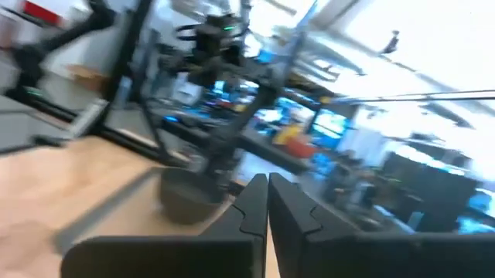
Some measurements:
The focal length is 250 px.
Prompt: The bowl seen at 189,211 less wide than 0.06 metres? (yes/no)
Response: No.

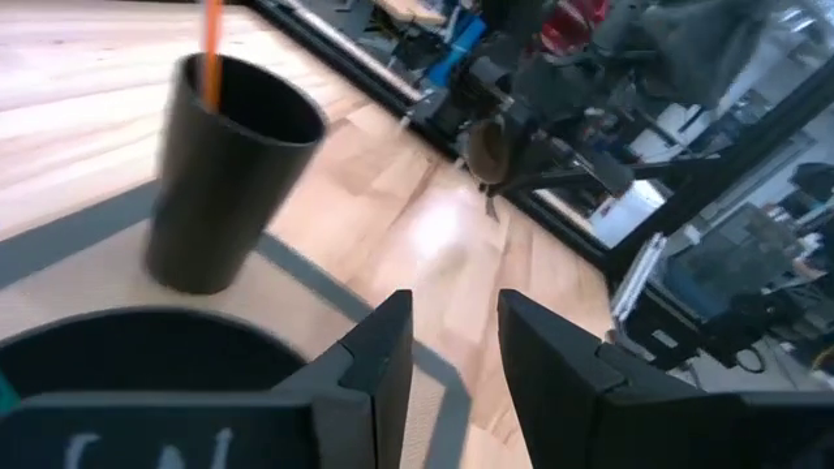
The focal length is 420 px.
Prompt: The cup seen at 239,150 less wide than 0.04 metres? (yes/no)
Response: No.

